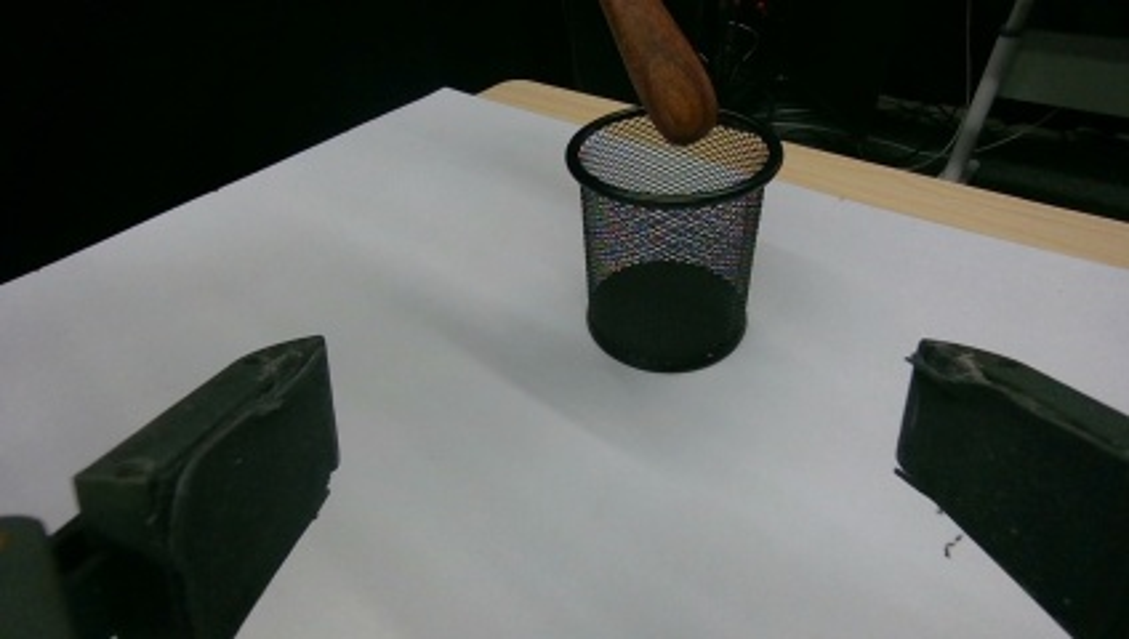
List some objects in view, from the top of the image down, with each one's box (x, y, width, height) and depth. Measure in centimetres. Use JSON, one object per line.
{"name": "brown wooden handle", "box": [599, 0, 120, 144], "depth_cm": 20.9}
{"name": "white paper sheet", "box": [0, 91, 1129, 548], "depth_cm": 24.4}
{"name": "black mesh pen holder", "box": [567, 109, 216, 264], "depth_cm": 22.4}

